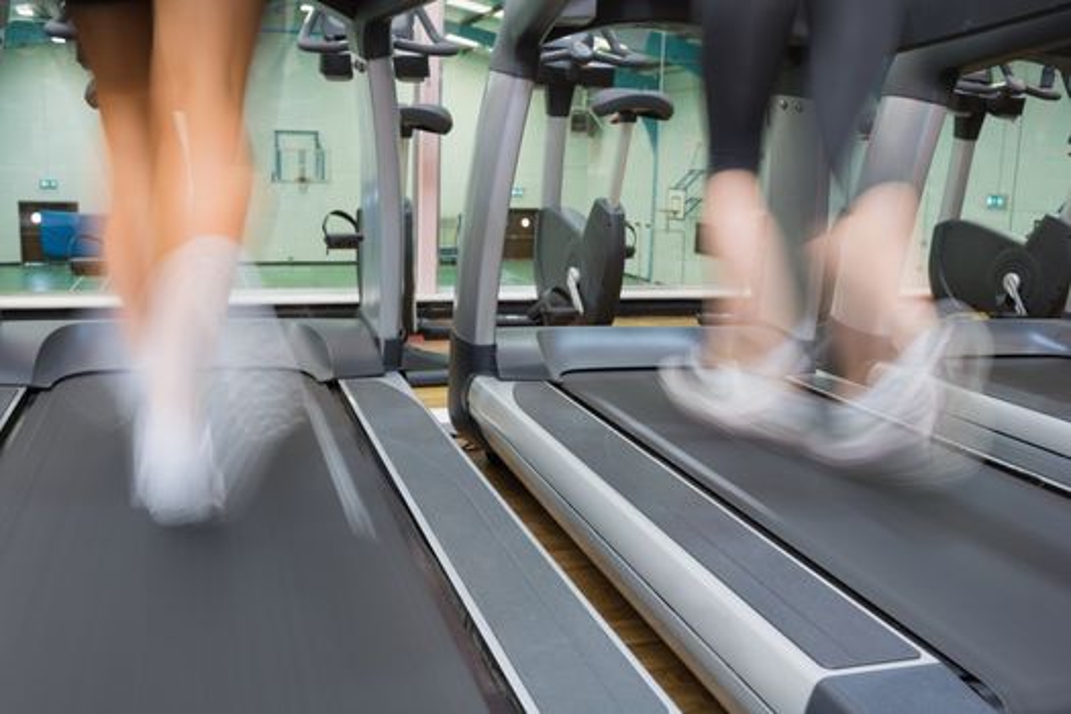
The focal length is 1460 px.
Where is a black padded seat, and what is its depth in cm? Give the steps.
Pixel: (633, 105)
Edge pixels: (592, 103), (672, 107)
Size in the image = √((672 − 592)² + (107 − 103)²) = 80 px
Physical size ≈ 27.0 cm
Distance from the camera = focal length × physical size ÷ size in the image = 1460 × 27.0 ÷ 80 = 492.8 cm
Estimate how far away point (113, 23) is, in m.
2.856
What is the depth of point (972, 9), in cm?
333.4
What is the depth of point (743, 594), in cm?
265.9
